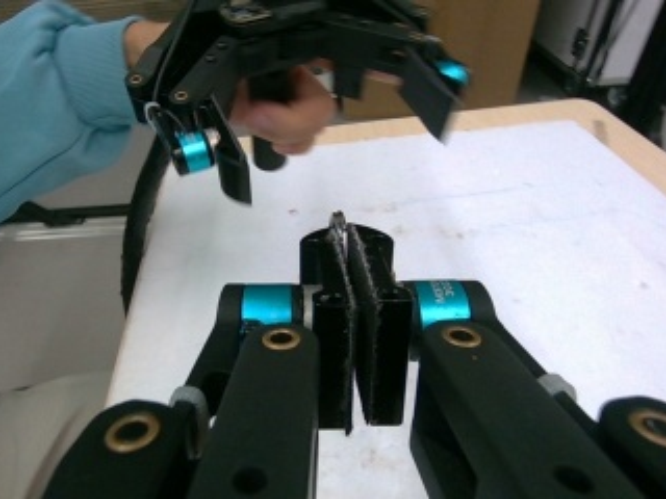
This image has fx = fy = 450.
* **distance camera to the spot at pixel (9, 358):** 115.9 centimeters
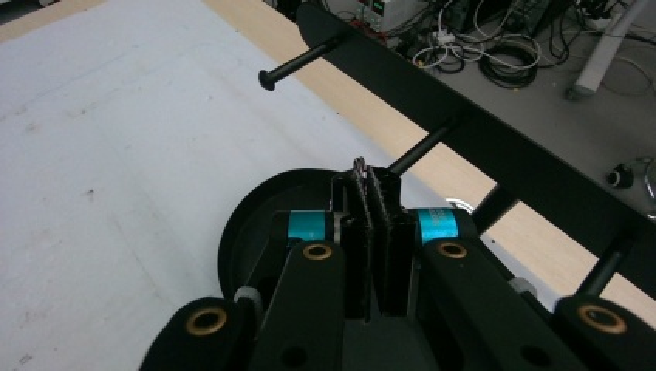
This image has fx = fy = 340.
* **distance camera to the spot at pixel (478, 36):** 146.5 centimeters
